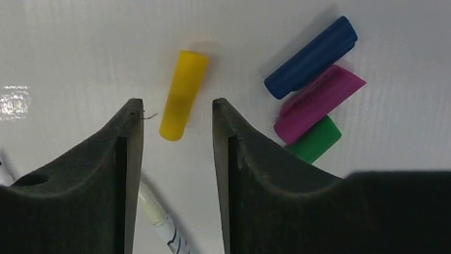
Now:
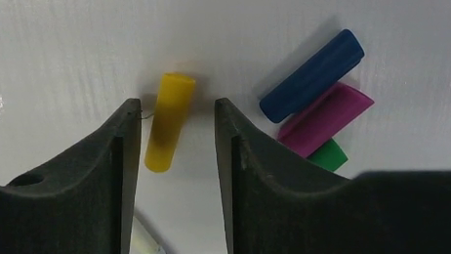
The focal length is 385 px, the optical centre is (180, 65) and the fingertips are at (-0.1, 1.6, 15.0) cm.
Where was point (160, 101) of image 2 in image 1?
[176, 74]
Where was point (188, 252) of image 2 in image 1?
[193, 222]
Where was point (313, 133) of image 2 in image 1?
[311, 110]
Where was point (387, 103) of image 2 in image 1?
[378, 84]
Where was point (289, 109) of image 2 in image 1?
[290, 87]
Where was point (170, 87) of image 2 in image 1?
[185, 62]
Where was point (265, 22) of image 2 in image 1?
[271, 9]
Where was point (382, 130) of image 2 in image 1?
[373, 108]
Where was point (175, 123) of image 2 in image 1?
[188, 94]
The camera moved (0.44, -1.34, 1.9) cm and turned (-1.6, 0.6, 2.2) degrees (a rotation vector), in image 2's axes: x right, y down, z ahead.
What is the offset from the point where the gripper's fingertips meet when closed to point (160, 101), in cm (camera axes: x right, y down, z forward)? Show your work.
In image 1: (176, 74)
Lens distortion: small
With the camera's turn undone = (176, 74) rotated by (1.6, -0.6, -2.2) degrees = (172, 63)
Disparity in y = 63 − 101 = -38 px
Pixels from centre = 63 − 65 = -2 px
Depth = (focal length × move down − pixels from centre × move ahead) ÷ disparity = (385 × (-1.34) − (-2) × 1.9) ÷ (-38) = (-515.9 − (-3.8)) ÷ (-38) = -512.1 ÷ (-38) = 13.5 cm
Right of the camera = (x − centre x) × depth ÷ focal length = (160 − 180) × 13.5 ÷ 385 = -0.7 cm
Down from the camera = (y − centre y) × depth ÷ focal length = (101 − 65) × 13.5 ÷ 385 = 1.3 cm
Offset = (right, down, depth) − fingertips = (-0.7, 1.3, 13.5) − (-0.1, 1.6, 15.0) = (-0.6, -0.3, -1.5) cm
Would the fingertips close on that exact spot? maybe
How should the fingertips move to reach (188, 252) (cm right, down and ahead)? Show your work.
In image 1: (193, 222)
Lens distortion: small
With the camera's turn undone = (193, 222) rotated by (1.6, -0.6, -2.2) degrees = (195, 209)
Disparity in y = 209 − 252 = -43 px
Pixels from centre = 209 − 65 = 144 px
Depth = (focal length × move down − pixels from centre × move ahead) ÷ disparity = (385 × (-1.34) − 144 × 1.9) ÷ (-43) = (-515.9 − 273.6) ÷ (-43) = -789.5 ÷ (-43) = 18.4 cm
Right of the camera = (x − centre x) × depth ÷ focal length = (188 − 180) × 18.4 ÷ 385 = 0.4 cm
Down from the camera = (y − centre y) × depth ÷ focal length = (252 − 65) × 18.4 ÷ 385 = 8.9 cm
Offset = (right, down, depth) − fingertips = (0.4, 8.9, 18.4) − (-0.1, 1.6, 15.0) = (0.5, 7.3, 3.4) cm
Would the fingertips close on that exact spot? no
